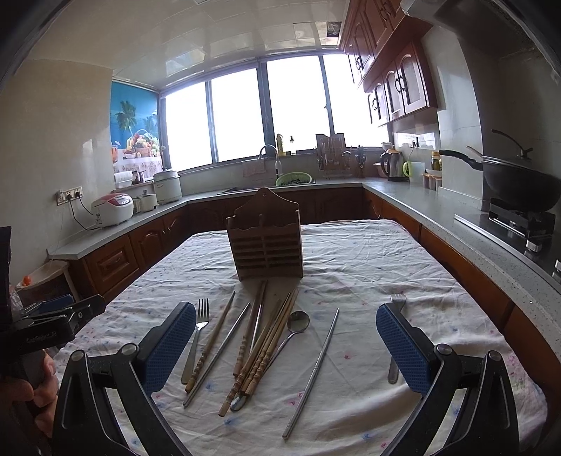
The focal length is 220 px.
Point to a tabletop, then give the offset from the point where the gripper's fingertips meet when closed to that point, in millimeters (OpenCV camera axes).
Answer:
(368, 252), offset (202, -8, 372)

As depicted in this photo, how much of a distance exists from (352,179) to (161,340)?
1767 millimetres

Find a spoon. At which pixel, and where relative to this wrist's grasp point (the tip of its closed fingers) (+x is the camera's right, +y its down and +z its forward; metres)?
(292, 332), offset (0.010, 0.095, 0.163)

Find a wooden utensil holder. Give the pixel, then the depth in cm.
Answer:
[265,242], 42.2 cm

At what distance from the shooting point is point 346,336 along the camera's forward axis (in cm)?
26.8

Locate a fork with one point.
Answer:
(195, 337)

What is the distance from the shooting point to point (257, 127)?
81.54 inches

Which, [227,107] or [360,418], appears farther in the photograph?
[227,107]

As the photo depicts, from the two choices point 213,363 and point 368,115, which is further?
point 368,115

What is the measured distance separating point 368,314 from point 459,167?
842 millimetres

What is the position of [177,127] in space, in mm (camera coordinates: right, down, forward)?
(-1302, -1376, 2128)

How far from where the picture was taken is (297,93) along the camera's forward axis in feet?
6.194

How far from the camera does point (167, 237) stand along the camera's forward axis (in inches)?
54.97

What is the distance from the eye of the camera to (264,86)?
1881 millimetres

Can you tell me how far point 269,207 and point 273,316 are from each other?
230mm

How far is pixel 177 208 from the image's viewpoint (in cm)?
152.7

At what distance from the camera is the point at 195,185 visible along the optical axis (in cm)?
218.8

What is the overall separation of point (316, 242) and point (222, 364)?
1.429 feet

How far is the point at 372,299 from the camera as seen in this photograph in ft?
1.110

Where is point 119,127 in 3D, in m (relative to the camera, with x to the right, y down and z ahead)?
(-1.612, -1.102, 1.414)

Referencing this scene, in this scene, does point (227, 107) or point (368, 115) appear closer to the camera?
point (368, 115)
